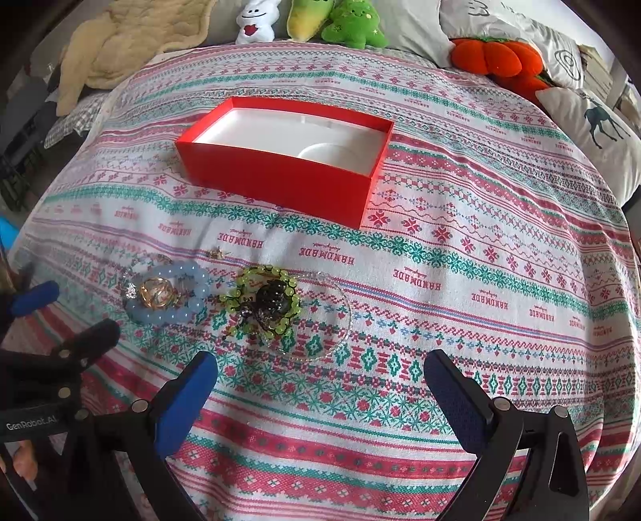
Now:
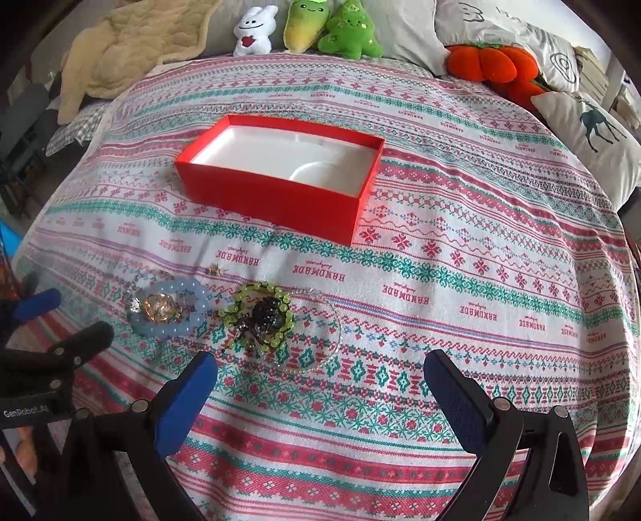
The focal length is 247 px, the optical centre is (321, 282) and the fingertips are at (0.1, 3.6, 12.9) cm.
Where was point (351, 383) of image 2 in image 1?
[361, 372]
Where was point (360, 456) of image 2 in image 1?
[371, 451]
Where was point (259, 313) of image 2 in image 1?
[264, 297]
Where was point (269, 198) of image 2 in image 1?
[274, 178]
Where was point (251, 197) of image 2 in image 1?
[255, 178]
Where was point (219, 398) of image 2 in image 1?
[220, 389]
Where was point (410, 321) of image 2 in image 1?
[422, 307]
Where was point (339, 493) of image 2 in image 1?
[348, 490]
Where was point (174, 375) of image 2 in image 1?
[171, 366]
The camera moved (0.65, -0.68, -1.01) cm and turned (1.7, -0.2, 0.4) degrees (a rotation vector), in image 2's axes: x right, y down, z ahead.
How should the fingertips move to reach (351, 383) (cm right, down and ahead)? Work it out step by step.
In image 1: (361, 372)
Lens distortion: too large to triangulate
Estimated depth ≈ 15.2 cm
Right of the camera ≈ 1.9 cm
Down from the camera ≈ 6.7 cm
From the fingertips = (right, down, depth) - fingertips = (1.9, 6.7, 15.2) - (0.1, 3.6, 12.9) = (1.8, 3.1, 2.3) cm
Would closing now pinch that exact spot? no
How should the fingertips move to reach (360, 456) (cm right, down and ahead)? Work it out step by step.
In image 1: (371, 451)
Lens distortion: too large to triangulate
Estimated depth ≈ 12.7 cm
Right of the camera ≈ 2.4 cm
Down from the camera ≈ 11.1 cm
From the fingertips = (right, down, depth) - fingertips = (2.4, 11.1, 12.7) - (0.1, 3.6, 12.9) = (2.3, 7.5, -0.2) cm
Would closing now pinch that exact spot? no
